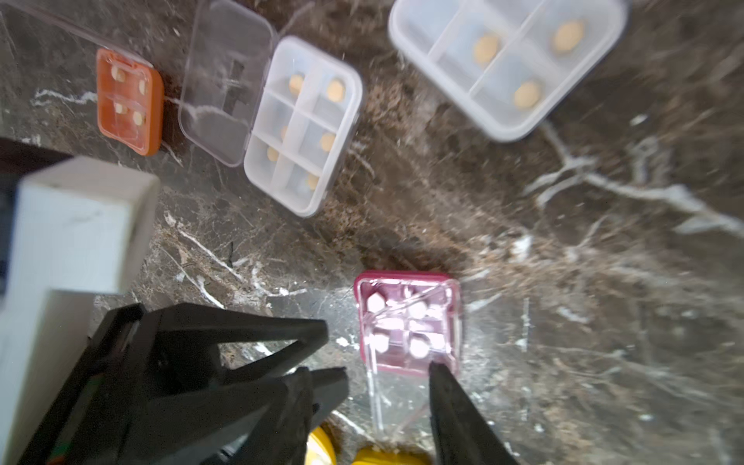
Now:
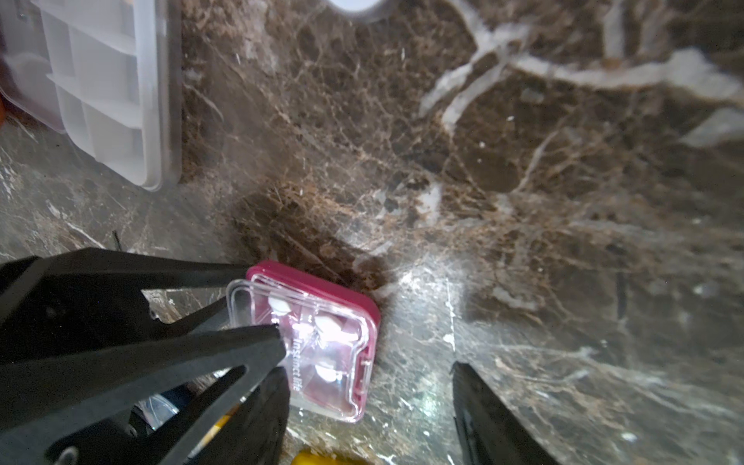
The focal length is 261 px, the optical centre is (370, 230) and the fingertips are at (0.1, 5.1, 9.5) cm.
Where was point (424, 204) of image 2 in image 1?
[517, 247]
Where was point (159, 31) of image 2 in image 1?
[354, 120]
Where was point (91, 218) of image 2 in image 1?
[210, 230]
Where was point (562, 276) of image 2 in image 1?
[605, 301]
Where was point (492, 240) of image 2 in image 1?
[562, 274]
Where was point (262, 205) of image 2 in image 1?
[388, 236]
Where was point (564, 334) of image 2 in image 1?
[605, 340]
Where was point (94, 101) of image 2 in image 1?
[288, 153]
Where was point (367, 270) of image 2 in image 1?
[466, 289]
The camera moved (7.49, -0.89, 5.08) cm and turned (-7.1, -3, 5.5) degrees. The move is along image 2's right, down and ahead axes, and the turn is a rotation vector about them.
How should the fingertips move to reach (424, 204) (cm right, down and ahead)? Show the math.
Match in image 1: (517, 247)
Lens distortion: small
Without the rotation = (517, 247) rotated by (7.1, 3, -5.5) degrees = (535, 199)
Parallax in x = 535 − 424 = 111 px
Pixels from centre = 535 − 370 = 165 px
Depth = (focal length × move right − pixels from centre × move ahead) ÷ parallax = (261 × 7.49 − 165 × 5.08) ÷ 111 = (1954.89 − 838.2) ÷ 111 = 1116.69 ÷ 111 = 10.1 cm
Right of the camera = (x − centre x) × depth ÷ focal length = (424 − 370) × 10.1 ÷ 261 = 2.1 cm
Down from the camera = (y − centre y) × depth ÷ focal length = (204 − 230) × 10.1 ÷ 261 = -1.0 cm
From the fingertips = (right, down, depth) − fingertips = (2.1, -1.0, 10.1) − (0.1, 5.1, 9.5) = (2.0, -6.1, 0.6) cm
Would closing now pinch that exact spot? no
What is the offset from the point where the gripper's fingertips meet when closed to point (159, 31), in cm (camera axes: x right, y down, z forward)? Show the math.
Match in image 1: (354, 120)
Lens distortion: small
Without the rotation = (354, 120) rotated by (7.1, 3, -5.5) degrees = (354, 82)
Parallax in x = 354 − 159 = 195 px
Pixels from centre = 354 − 370 = -16 px
Depth = (focal length × move right − pixels from centre × move ahead) ÷ parallax = (261 × 7.49 − (-16) × 5.08) ÷ 195 = (1954.89 − (-81.28)) ÷ 195 = 2036.17 ÷ 195 = 10.4 cm
Right of the camera ≈ -8.5 cm
Down from the camera ≈ -7.4 cm
From the fingertips = (right, down, depth) − fingertips = (-8.5, -7.4, 10.4) − (0.1, 5.1, 9.5) = (-8.6, -12.5, 0.9) cm
Would closing now pinch that exact spot? no
